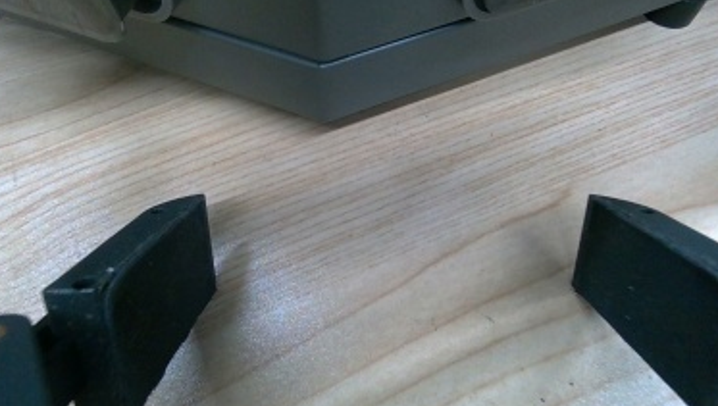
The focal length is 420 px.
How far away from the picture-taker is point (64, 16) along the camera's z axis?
77 mm

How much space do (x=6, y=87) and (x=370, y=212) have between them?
121 mm

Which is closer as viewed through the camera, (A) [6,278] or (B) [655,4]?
(A) [6,278]

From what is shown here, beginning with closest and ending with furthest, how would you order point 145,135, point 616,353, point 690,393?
point 690,393, point 616,353, point 145,135

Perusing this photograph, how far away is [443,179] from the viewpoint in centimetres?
11.4

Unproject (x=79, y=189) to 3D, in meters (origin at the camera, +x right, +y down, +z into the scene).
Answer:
(-0.076, -0.004, 0.112)

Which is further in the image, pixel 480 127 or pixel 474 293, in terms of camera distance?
pixel 480 127

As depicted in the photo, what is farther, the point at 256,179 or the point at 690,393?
the point at 256,179

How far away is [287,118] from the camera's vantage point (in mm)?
122

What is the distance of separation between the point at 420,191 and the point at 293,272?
39mm

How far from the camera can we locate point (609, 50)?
5.33 inches

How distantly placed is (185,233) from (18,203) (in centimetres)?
7.1

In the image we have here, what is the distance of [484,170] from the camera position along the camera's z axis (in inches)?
4.55

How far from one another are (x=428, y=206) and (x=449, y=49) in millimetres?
39

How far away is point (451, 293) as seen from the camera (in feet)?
0.330

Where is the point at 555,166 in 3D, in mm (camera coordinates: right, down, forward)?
(55, -10, 116)

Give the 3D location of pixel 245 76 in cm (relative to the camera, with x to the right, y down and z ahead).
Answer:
(-2.6, -3.0, 9.6)

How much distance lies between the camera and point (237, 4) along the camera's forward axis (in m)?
0.079

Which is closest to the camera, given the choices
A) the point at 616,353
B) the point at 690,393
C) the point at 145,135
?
the point at 690,393

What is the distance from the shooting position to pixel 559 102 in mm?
126

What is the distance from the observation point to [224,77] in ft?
0.329
